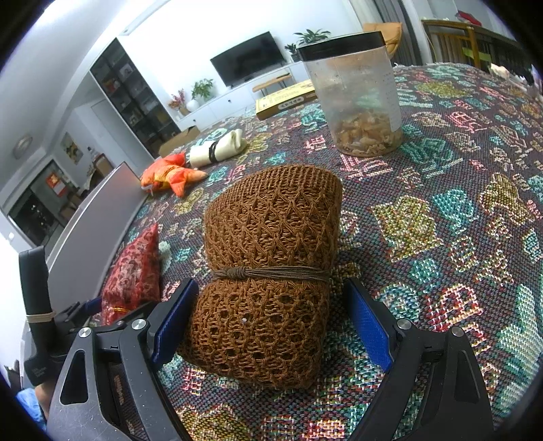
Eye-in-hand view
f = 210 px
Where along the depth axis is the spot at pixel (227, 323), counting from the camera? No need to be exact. The depth of the spot at pixel (227, 323) is 77 mm.
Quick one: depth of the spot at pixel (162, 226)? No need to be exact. In camera coordinates, the spot at pixel (162, 226) has a depth of 274 mm.
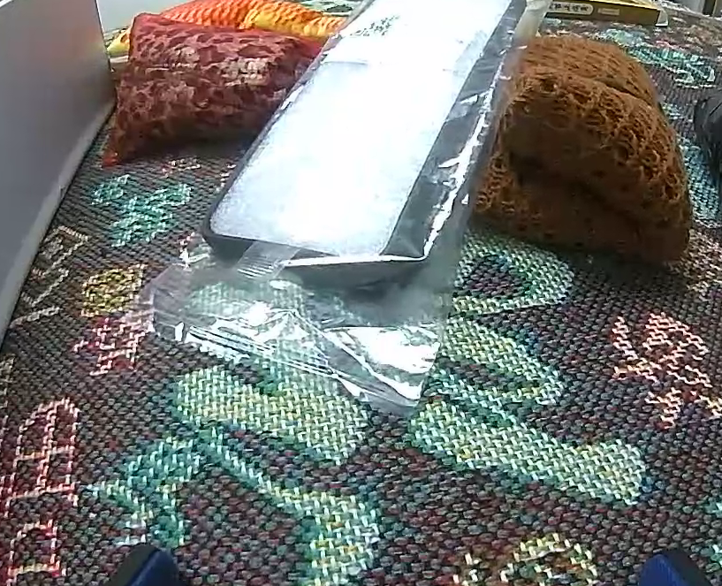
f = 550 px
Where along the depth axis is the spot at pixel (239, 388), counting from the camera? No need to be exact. The depth of the spot at pixel (239, 388) is 140 mm.
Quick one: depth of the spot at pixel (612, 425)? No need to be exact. In camera coordinates, the spot at pixel (612, 425) has a depth of 124 mm.
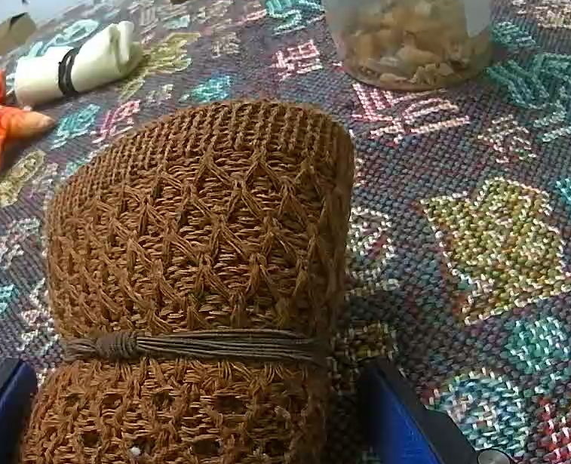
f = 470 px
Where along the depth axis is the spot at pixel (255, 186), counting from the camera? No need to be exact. The depth of the spot at pixel (255, 186) is 89 mm.
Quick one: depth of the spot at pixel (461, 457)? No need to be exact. In camera coordinates, the spot at pixel (461, 457) has a depth of 76 mm.
